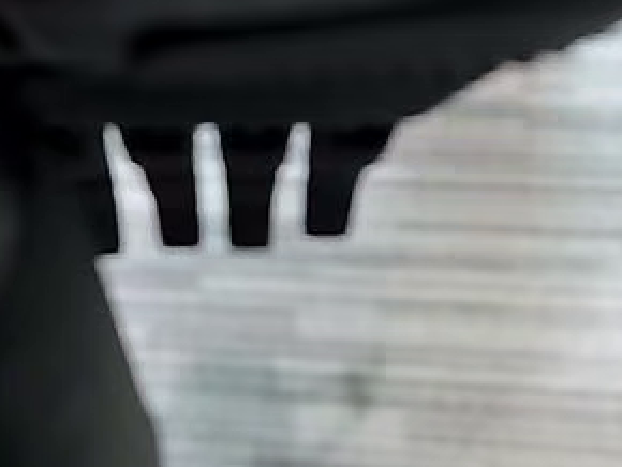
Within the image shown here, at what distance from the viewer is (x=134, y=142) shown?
87 mm

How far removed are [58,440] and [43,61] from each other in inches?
1.78

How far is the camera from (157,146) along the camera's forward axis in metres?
0.090

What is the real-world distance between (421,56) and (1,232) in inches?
1.84

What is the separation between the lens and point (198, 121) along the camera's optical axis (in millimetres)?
70

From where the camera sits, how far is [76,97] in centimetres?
6.4

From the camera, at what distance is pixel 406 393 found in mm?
613

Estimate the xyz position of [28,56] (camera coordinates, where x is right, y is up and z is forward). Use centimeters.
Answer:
(-2.5, 1.6, 5.6)

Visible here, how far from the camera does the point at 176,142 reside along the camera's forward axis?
3.51 inches

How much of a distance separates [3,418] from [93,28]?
0.045m

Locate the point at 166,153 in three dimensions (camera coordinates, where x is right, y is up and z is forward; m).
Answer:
(-0.021, 0.012, 0.093)

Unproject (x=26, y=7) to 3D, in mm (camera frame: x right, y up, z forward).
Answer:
(-23, 18, 51)

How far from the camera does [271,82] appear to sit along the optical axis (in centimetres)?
6.4

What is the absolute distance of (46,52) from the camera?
5.5 cm

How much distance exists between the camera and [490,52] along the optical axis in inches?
2.41
